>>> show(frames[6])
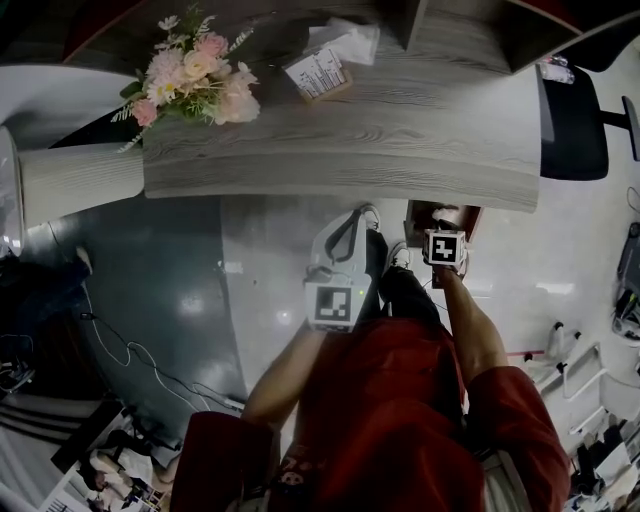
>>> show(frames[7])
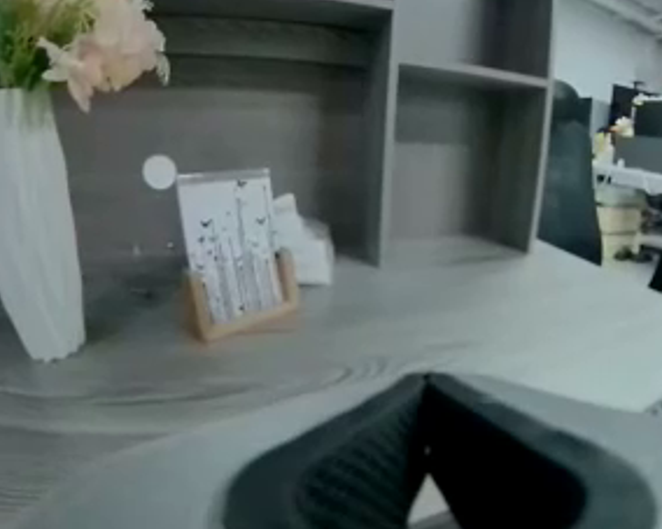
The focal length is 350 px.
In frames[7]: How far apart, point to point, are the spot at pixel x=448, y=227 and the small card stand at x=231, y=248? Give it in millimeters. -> ~400 mm
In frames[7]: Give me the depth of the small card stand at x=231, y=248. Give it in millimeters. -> ~325 mm
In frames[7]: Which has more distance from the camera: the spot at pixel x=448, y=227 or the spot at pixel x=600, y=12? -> the spot at pixel x=600, y=12
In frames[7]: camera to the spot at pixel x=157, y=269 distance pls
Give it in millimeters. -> ~453 mm
